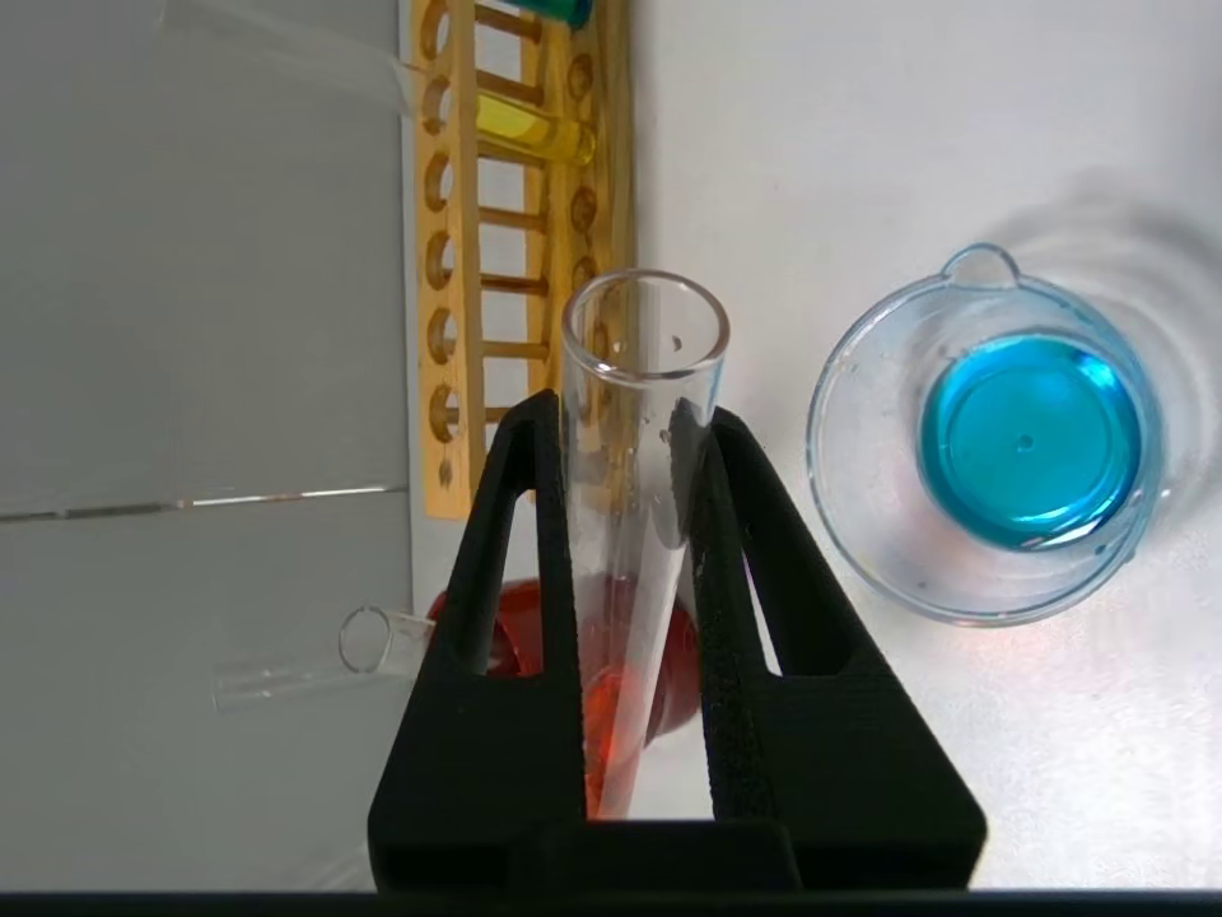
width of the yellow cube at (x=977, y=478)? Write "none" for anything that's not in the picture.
none
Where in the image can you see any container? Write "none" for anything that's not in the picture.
(x=987, y=438)
